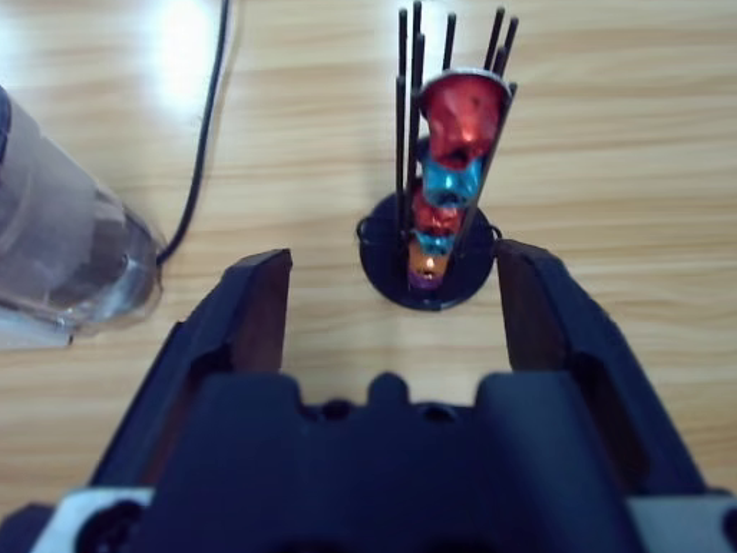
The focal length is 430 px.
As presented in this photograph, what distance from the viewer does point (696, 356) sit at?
312 millimetres

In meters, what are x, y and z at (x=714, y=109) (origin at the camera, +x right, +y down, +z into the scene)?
(0.325, -0.157, 0.381)

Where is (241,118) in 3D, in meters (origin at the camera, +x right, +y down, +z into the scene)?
(-0.119, -0.149, 0.403)

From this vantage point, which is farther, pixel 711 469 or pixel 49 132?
pixel 49 132

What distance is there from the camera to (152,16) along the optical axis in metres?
0.45

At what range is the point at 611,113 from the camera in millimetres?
386

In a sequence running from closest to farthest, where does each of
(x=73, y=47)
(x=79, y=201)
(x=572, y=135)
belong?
(x=79, y=201), (x=572, y=135), (x=73, y=47)

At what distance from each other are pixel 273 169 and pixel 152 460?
0.35 meters

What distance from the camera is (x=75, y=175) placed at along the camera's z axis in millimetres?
257

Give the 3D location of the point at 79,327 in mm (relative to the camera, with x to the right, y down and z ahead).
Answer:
(-215, 38, 325)

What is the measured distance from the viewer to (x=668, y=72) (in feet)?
1.30

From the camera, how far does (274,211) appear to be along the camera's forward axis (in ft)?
1.21

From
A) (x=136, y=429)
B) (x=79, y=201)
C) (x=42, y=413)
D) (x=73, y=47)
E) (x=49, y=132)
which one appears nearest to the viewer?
(x=136, y=429)

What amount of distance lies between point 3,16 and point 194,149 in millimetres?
302

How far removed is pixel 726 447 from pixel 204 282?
0.41 metres

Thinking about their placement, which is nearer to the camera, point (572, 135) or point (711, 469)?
point (711, 469)

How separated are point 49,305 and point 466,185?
271 mm

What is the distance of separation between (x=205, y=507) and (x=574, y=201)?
38.0 centimetres

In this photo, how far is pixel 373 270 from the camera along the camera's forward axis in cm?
34.2

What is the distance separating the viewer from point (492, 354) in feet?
1.05

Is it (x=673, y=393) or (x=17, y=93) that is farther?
(x=17, y=93)

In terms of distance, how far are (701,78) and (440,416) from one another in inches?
19.88

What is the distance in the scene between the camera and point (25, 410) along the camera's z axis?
32.5 centimetres
